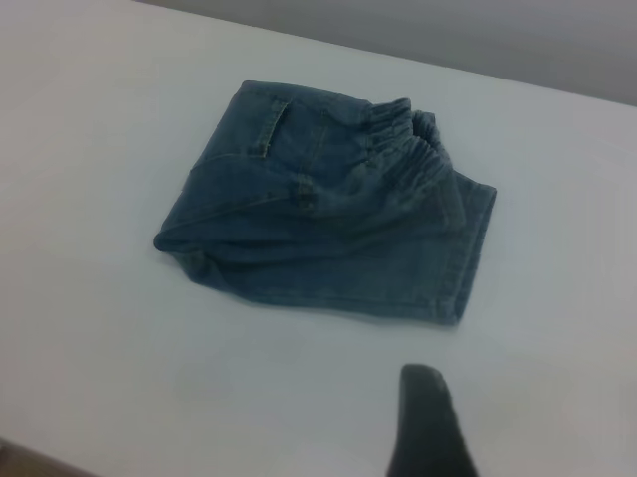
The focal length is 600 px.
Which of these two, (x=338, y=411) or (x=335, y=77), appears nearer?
(x=338, y=411)

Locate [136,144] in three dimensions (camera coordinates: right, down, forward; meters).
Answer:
(-0.192, -0.108, 0.661)

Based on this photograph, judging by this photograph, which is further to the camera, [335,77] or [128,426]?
[335,77]

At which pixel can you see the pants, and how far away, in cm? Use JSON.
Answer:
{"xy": [328, 218], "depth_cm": 51.6}

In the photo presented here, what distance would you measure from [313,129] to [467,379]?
28.0cm

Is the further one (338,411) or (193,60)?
(193,60)

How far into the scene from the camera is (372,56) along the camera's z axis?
0.774 m

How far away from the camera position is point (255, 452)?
1.465 feet

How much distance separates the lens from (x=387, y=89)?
0.729m

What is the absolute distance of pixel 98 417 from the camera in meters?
0.462

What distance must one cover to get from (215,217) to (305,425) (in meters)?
0.193

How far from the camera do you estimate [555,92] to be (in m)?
0.726

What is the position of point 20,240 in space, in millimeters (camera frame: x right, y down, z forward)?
(-275, -3, 573)

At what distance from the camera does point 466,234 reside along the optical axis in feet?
1.844

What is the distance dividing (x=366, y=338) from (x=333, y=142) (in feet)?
0.646

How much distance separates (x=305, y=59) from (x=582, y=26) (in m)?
0.329

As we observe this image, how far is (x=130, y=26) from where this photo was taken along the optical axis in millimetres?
815

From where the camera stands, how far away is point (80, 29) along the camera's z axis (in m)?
0.809
